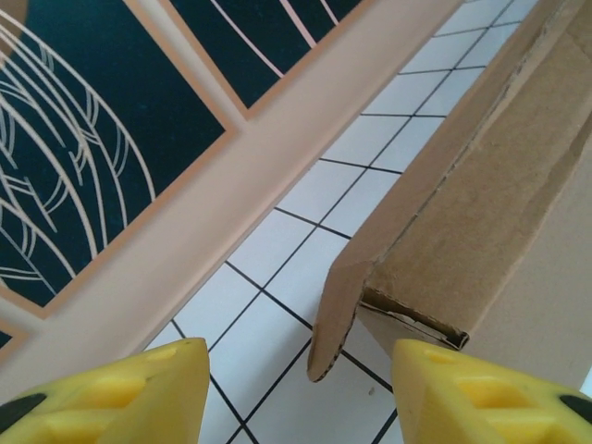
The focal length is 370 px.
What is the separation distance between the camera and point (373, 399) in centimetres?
26.6

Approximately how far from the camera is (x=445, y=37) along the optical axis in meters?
0.581

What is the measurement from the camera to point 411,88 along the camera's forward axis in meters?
0.533

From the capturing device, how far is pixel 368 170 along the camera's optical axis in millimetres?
454

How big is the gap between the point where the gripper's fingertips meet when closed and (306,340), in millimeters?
250

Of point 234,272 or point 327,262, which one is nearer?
point 327,262

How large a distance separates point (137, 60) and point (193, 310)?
11.84 inches

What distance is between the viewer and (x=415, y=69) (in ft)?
1.846

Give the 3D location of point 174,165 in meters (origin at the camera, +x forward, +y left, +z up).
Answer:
(0.463, 0.152, 0.075)

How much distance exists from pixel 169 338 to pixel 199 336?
0.170 feet

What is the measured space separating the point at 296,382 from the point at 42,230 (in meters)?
0.321

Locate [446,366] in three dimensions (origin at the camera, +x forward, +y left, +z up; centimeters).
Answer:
(7.6, -3.2, -3.0)

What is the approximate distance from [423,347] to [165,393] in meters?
0.056

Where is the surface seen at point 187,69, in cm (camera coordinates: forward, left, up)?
(44.4, 13.1, 18.8)

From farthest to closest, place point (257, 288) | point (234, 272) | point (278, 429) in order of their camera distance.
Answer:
point (234, 272)
point (257, 288)
point (278, 429)

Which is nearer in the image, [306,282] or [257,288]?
[306,282]

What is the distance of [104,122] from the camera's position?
0.409 metres

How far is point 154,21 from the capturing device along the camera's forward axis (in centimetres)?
41.2

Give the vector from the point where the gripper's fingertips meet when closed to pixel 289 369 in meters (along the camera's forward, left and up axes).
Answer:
(0.229, 0.006, -0.094)

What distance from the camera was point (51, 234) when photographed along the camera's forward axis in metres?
0.406

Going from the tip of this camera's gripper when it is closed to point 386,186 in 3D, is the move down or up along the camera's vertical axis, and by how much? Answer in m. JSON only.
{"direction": "up", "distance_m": 0.077}

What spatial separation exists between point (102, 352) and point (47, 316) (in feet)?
0.272

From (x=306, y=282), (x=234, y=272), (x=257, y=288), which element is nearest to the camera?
(x=306, y=282)

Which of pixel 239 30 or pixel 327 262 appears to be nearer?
pixel 327 262

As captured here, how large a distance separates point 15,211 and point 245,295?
0.854 feet

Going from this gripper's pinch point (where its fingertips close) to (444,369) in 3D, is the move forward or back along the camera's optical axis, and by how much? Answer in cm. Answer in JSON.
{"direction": "back", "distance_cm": 2.0}

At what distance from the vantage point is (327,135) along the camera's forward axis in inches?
22.47
